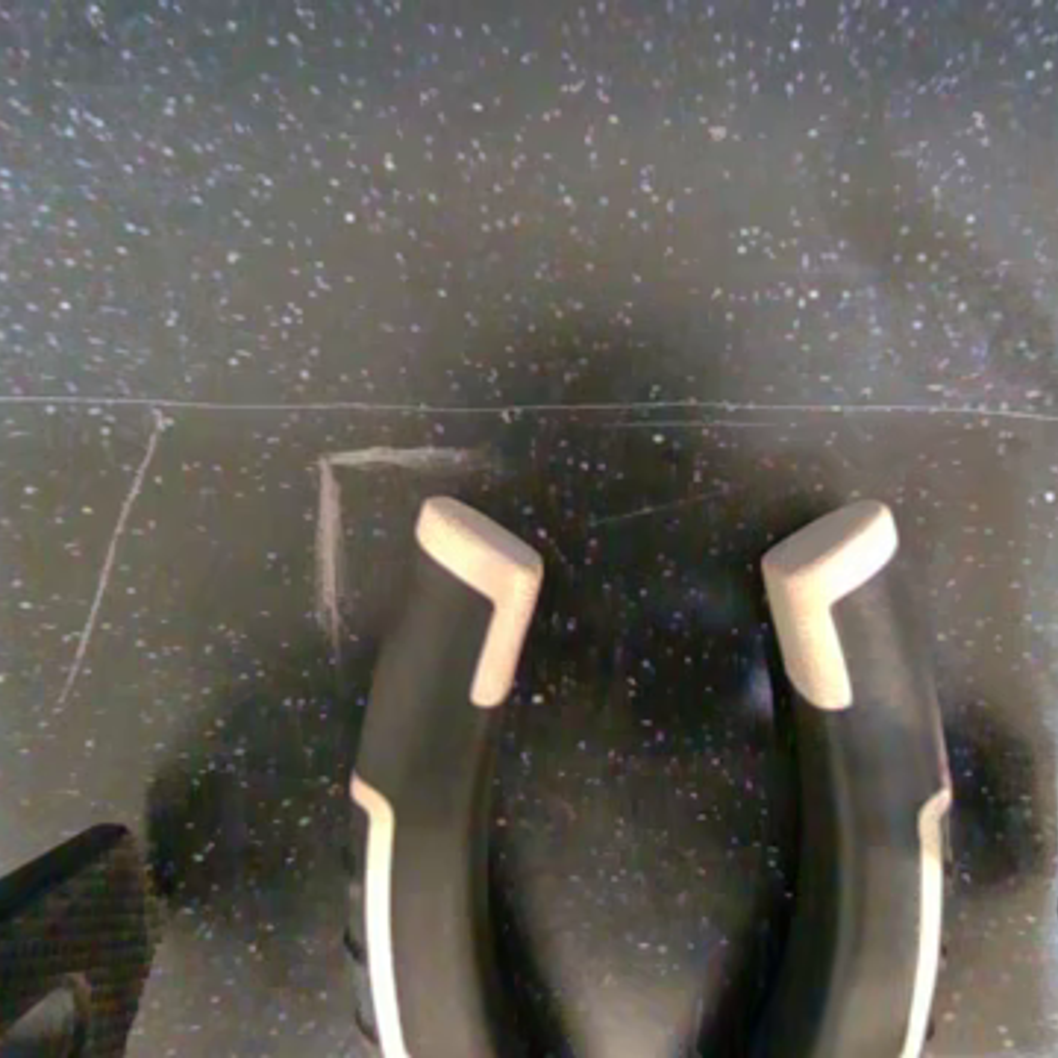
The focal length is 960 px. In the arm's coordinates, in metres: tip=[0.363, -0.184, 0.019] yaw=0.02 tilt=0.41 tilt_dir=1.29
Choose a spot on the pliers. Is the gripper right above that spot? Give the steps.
Pliers: pixel (439, 768)
Where the gripper would land: (588, 863)
Offset right in the picture ≈ -0.014 m
Offset up in the picture ≈ 0.015 m
Picture right, in the arm's axes = (cos(yaw), sin(yaw)) = (cos(0.02), sin(0.02)) = (1.000, 0.020)
Picture up, in the arm's axes = (-sin(yaw), cos(yaw)) = (-0.020, 1.000)
Move = offset right × picture right + offset up × picture up = -0.014 × (1.000, 0.020) + 0.015 × (-0.020, 1.000) = (-0.014, 0.015) m
Target = tip + move = (0.363, -0.184) + (-0.014, 0.015) = (0.349, -0.169) m
Length of the move = √((-0.014)² + 0.015²) = 0.021 m
Lined up (within 0.02 m)? 0.021 ≥ 0.02, so no
